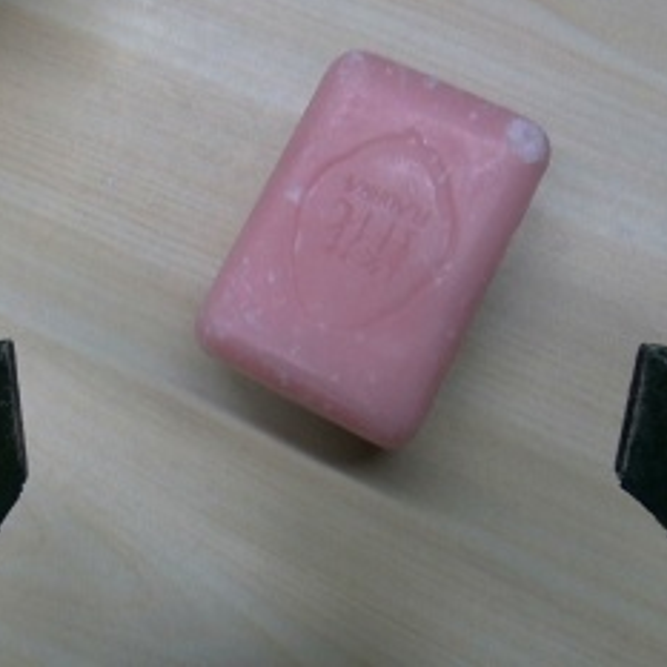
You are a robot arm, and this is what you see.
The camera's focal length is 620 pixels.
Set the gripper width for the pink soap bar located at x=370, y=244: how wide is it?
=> 5.0 cm
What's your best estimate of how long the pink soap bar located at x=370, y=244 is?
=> 7.4 cm
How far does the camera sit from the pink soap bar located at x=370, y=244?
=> 12.7 cm
